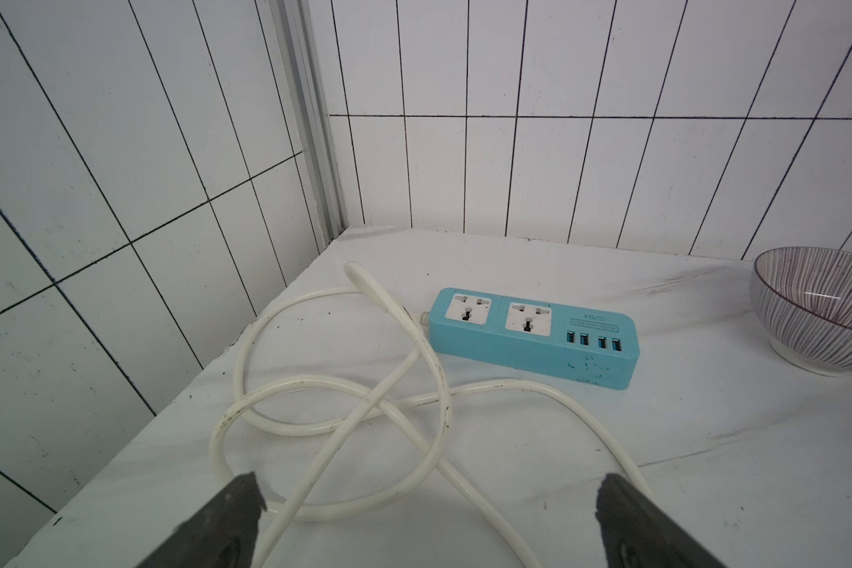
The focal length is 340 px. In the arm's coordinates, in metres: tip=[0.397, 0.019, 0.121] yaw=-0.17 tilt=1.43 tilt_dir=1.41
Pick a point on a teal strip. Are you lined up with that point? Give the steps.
Teal strip: pixel (532, 338)
Where the gripper would land if lowered vertically: below the picture
Offset right in the picture ≈ 0.079 m
Offset up in the picture ≈ 0.140 m
Picture right, in the arm's axes = (cos(yaw), sin(yaw)) = (cos(-0.17), sin(-0.17)) = (0.986, -0.169)
Picture up, in the arm's axes = (-sin(yaw), cos(yaw)) = (0.169, 0.986)
Move = offset right × picture right + offset up × picture up = 0.079 × (0.986, -0.169) + 0.140 × (0.169, 0.986) = (0.102, 0.125) m
Goal = tip + move = (0.397, 0.019) + (0.102, 0.125) = (0.499, 0.144) m
Length of the move = √(0.102² + 0.125²) = 0.161 m
Lined up (within 0.02 m)? 0.161 ≥ 0.02, so no
